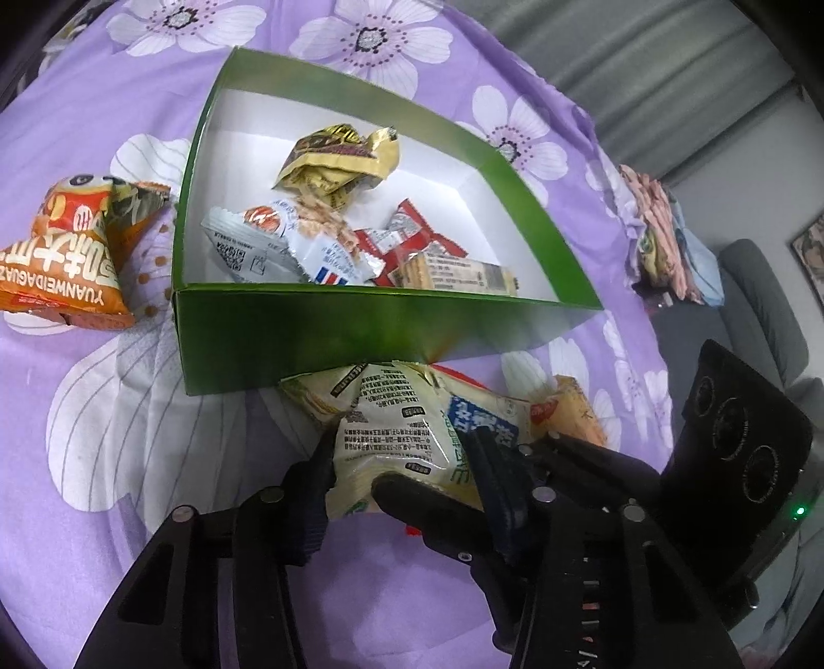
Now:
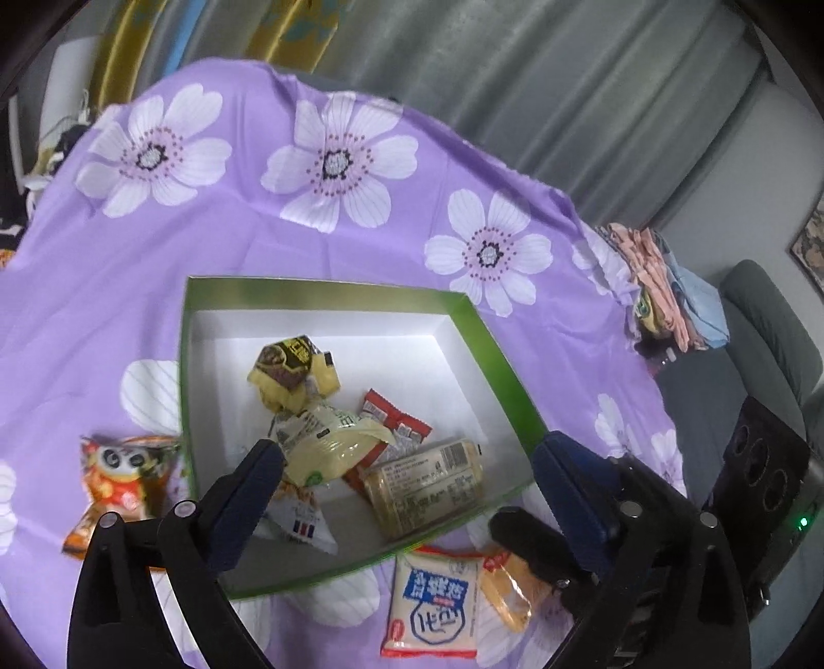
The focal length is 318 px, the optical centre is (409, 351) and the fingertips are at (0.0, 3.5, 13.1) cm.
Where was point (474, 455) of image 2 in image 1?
[512, 285]
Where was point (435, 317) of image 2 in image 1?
[466, 168]
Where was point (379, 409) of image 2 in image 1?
[412, 221]
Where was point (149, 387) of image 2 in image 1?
[147, 157]
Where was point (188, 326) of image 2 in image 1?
[214, 100]
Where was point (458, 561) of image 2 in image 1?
[505, 399]
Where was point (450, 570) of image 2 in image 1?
[497, 407]
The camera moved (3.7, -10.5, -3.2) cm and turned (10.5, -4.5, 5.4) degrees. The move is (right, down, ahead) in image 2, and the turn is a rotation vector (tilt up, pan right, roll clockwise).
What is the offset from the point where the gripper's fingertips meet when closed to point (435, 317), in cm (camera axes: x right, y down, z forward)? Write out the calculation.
In image 1: (466, 168)
Lens distortion: too large to triangulate
Depth by eye: about 34.6 cm
Right of the camera = (x - centre x) * depth / focal length = (435 - 409) * 34.6 / 318 = 2.8 cm
Down from the camera = (y - centre y) * depth / focal length = (317 - 351) * 34.6 / 318 = -3.7 cm
Offset = (right, down, depth) - fingertips = (2.8, -3.7, 34.6) - (0.0, 3.5, 13.1) = (2.8, -7.2, 21.5) cm
If I closed now, would that point be between the fingertips? no
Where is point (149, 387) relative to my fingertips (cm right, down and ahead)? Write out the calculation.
In image 1: (147, 157)
Lens distortion: too large to triangulate
Depth by eye: about 17.7 cm
Right of the camera: about -19.3 cm
Down from the camera: about 2.7 cm
Offset = (right, down, depth) - fingertips = (-19.3, 2.7, 17.7) - (0.0, 3.5, 13.1) = (-19.3, -0.8, 4.6) cm
If I closed now, would that point be between the fingertips? no
